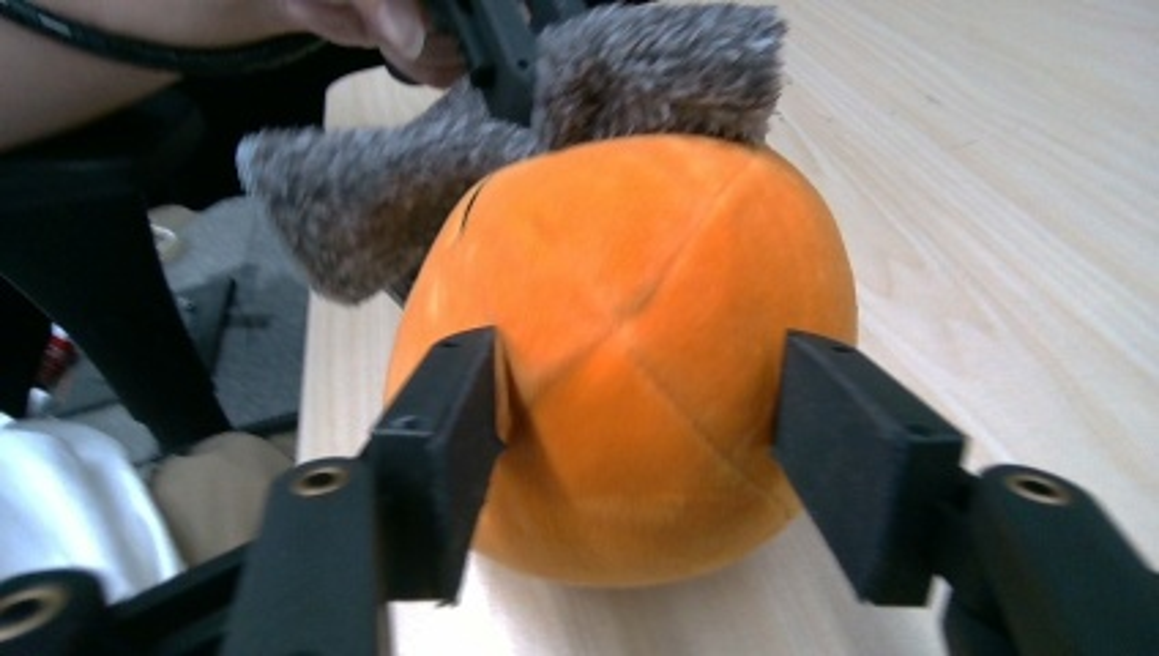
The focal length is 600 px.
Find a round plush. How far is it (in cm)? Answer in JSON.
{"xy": [641, 252], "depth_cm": 9.3}
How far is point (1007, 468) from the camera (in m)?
0.067
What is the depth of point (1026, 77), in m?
0.330
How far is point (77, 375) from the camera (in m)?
1.192
